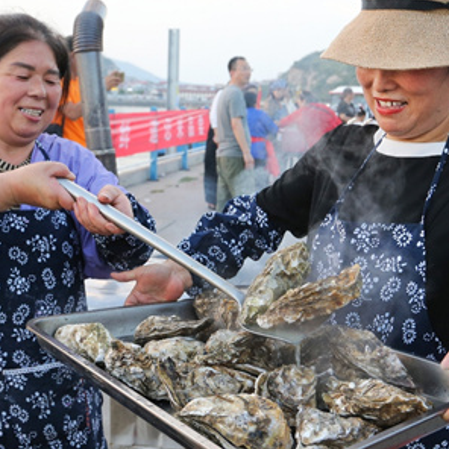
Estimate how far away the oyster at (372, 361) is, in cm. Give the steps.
Endpoints: (328, 342), (416, 387)
Real size ≈ 23.0 cm
Apparent size = √((416 − 328)² + (387 − 342)²) = 99 px
Focal length ≈ 600 px
Distance from the camera = focal length × real size / apparent size = 600 × 23.0 / 99 = 139.4 cm
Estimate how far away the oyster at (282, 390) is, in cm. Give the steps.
Endpoints: (254, 391), (316, 391)
Real size ≈ 14.1 cm
Apparent size = 316 − 254 = 62 px
Distance from the camera = focal length × real size / apparent size = 600 × 14.1 / 62 = 136.5 cm
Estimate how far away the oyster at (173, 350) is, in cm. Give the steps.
Endpoints: (143, 347), (203, 352)
Real size ≈ 15.3 cm
Apparent size = √((203 − 143)² + (352 − 347)²) = 60 px
Distance from the camera = focal length × real size / apparent size = 600 × 15.3 / 60 = 153.0 cm
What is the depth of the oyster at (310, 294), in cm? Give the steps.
Endpoints: (256, 325), (362, 284)
Real size ≈ 27.0 cm
Apparent size = √((362 − 256)² + (325 − 284)²) = 114 px
Distance from the camera = focal length × real size / apparent size = 600 × 27.0 / 114 = 142.1 cm
